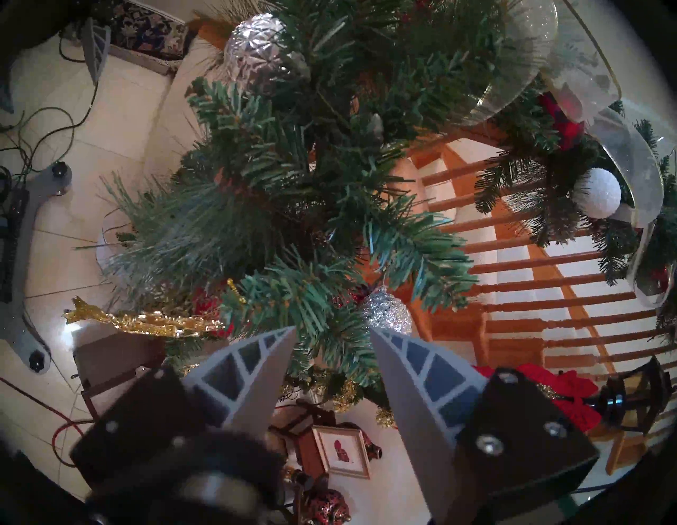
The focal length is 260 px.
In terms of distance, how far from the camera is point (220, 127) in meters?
0.136

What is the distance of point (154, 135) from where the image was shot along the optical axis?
3.416 feet

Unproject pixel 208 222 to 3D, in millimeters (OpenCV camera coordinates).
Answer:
(-87, -26, 174)

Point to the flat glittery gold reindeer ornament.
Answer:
(146, 323)

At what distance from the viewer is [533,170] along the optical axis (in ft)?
1.096

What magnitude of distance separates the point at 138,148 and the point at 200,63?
1.735 feet

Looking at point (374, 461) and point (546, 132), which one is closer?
point (546, 132)

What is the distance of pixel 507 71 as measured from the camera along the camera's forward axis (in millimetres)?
164

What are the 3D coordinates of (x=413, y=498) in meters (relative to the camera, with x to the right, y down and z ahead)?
(0.389, 1.168, 1.056)

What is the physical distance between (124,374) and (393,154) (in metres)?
0.598

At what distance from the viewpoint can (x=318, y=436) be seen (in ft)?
4.067

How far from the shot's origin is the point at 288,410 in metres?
1.443

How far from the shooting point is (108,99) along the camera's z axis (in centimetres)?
92.2

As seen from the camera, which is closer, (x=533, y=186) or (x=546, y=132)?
(x=546, y=132)

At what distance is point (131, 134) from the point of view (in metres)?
1.016

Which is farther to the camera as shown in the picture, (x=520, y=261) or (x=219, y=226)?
(x=520, y=261)

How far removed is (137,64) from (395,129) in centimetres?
163.0

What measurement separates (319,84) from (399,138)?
0.252 ft
